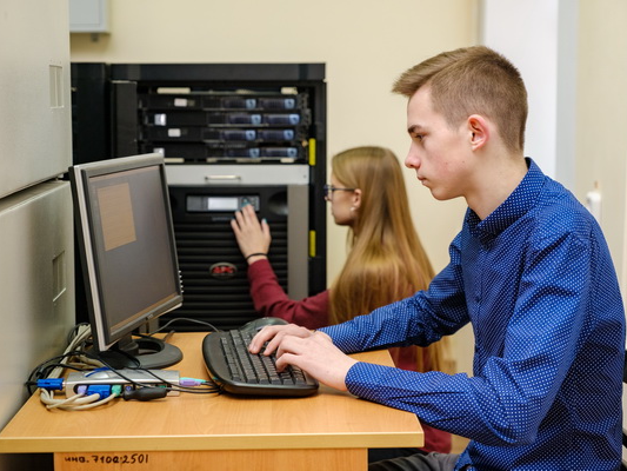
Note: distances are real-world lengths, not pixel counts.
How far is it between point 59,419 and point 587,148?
201 cm

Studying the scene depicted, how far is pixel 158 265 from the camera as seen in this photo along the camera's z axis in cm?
190

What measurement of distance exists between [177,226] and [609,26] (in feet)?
4.49

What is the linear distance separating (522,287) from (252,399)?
0.49m

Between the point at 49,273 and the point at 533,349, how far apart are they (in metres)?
0.92

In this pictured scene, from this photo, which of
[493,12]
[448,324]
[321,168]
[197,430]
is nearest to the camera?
[197,430]

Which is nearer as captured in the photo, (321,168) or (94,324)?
(94,324)

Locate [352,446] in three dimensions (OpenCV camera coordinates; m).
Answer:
(0.06, 0.32, 1.43)

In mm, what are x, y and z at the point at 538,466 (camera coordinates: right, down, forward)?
(370, 380, 1546)

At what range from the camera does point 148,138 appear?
2.57 m

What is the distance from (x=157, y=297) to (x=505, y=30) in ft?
6.49

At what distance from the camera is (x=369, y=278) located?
238cm

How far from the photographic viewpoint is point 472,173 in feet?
5.30

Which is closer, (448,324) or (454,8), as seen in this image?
(448,324)

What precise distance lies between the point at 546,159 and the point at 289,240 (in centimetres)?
131

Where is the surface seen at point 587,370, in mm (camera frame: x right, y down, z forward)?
(449, 220, 1538)

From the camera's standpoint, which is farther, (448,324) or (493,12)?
(493,12)

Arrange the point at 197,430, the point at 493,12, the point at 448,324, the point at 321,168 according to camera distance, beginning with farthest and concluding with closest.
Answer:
the point at 493,12 > the point at 321,168 > the point at 448,324 > the point at 197,430

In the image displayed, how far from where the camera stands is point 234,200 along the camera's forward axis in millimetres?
2529

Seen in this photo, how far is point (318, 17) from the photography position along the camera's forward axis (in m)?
3.42

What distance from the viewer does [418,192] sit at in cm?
352

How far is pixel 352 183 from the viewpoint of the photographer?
8.47 feet

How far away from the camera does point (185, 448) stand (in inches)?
55.7
